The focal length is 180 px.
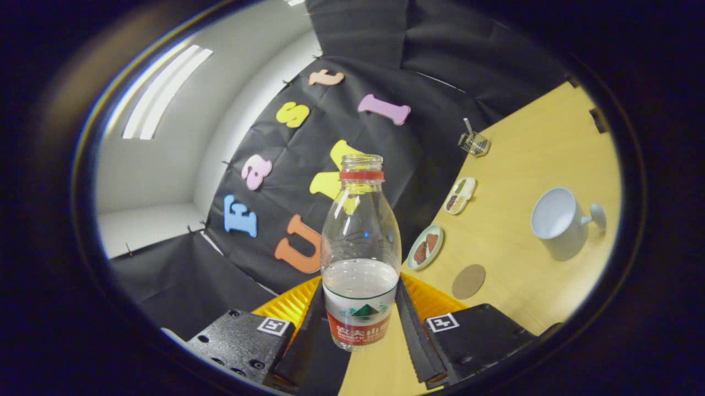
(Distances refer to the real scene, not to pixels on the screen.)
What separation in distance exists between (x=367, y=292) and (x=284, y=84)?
162.7 cm

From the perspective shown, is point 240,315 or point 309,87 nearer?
point 240,315

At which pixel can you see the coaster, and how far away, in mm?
(469, 280), 302 mm

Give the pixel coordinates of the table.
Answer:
(529, 164)

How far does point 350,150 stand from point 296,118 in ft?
1.602

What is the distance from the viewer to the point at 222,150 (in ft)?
3.723

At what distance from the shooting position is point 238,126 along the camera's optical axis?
110.9 centimetres

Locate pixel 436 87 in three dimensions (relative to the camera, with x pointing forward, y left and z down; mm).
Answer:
(800, -492, -839)

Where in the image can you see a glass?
(473, 143)

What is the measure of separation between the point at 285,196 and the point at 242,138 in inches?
28.36

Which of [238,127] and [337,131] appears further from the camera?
[238,127]

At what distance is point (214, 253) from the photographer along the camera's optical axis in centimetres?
89.5

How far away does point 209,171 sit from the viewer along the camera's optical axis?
116.3 cm

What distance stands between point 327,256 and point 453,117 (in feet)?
3.479

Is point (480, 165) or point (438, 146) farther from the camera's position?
point (438, 146)

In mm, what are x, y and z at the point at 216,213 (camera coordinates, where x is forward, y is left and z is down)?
(1070, 1069, 71)

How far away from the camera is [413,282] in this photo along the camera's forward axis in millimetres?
116

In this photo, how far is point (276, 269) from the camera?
929 mm

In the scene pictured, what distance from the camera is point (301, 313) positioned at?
82 mm

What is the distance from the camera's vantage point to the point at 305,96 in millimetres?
1000
